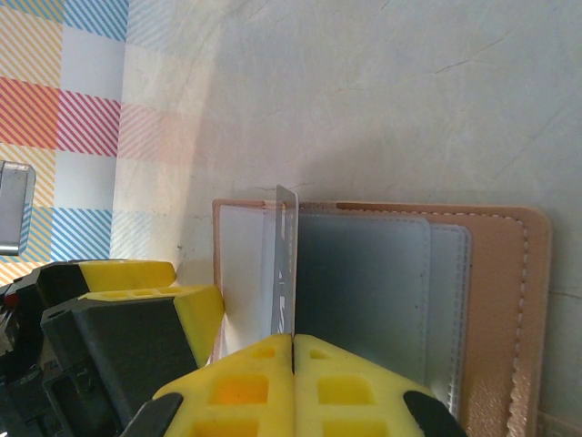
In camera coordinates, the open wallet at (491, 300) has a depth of 80 millimeters.
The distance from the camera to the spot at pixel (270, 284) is 152 millimeters.
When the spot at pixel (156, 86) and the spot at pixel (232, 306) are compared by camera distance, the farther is the spot at pixel (156, 86).
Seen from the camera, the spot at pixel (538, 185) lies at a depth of 73 millimeters.
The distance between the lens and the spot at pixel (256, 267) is 163 millimeters.
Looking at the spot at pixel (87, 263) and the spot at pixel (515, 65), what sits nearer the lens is the spot at pixel (515, 65).
